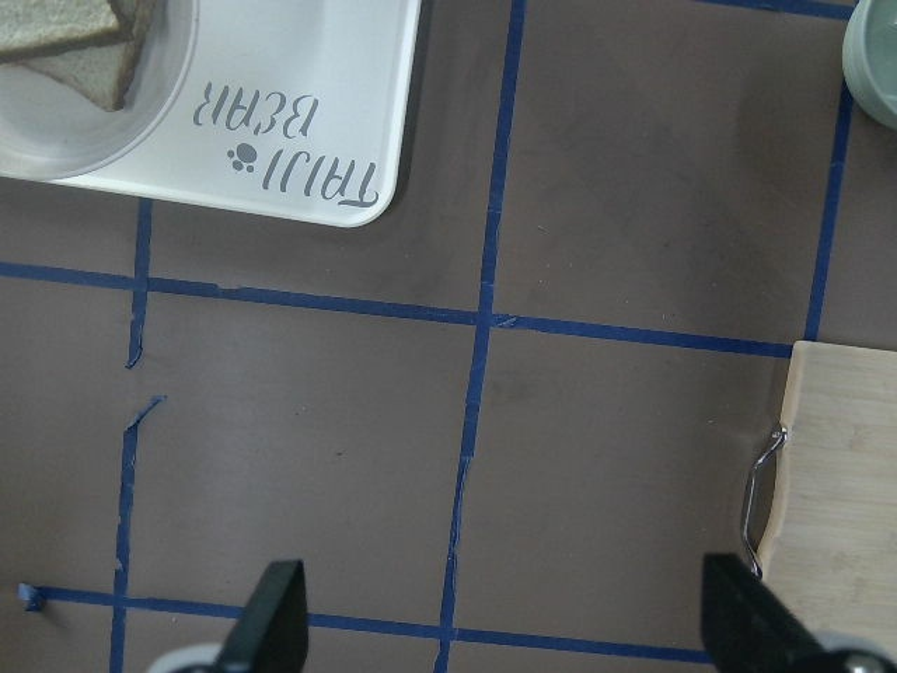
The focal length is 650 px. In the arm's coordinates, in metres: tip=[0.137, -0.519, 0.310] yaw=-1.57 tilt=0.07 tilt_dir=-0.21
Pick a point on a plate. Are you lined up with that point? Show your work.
Plate: at (58, 136)
Spot straight below the gripper: (463, 399)
Error right in the image ~ -0.262 m
Error up in the image ~ 0.186 m
Image right, in the arm's axes = (cos(yaw), sin(yaw)) = (cos(-1.57), sin(-1.57)) = (0.001, -1.000)
Image up, in the arm's axes = (-sin(yaw), cos(yaw)) = (1.000, 0.001)
Move = error right * image right + error up * image up = -0.262 * (0.001, -1.000) + 0.186 * (1.000, 0.001) = (0.186, 0.262) m
New position = tip + move = (0.137, -0.519) + (0.186, 0.262) = (0.323, -0.257) m
Length of the move = sqrt(0.186**2 + 0.262**2) = 0.321 m
Lined up (within 0.02 m)? 0.321 >= 0.02, so no
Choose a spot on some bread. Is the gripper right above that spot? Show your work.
Bread: at (35, 27)
Spot straight below the gripper: (463, 399)
Error right in the image ~ -0.259 m
Error up in the image ~ 0.246 m
Image right, in the arm's axes = (cos(yaw), sin(yaw)) = (cos(-1.57), sin(-1.57)) = (0.001, -1.000)
Image up, in the arm's axes = (-sin(yaw), cos(yaw)) = (1.000, 0.001)
Move = error right * image right + error up * image up = -0.259 * (0.001, -1.000) + 0.246 * (1.000, 0.001) = (0.246, 0.259) m
New position = tip + move = (0.137, -0.519) + (0.246, 0.259) = (0.383, -0.260) m
Length of the move = sqrt(0.246**2 + 0.259**2) = 0.357 m
Lined up (within 0.02 m)? 0.357 >= 0.02, so no
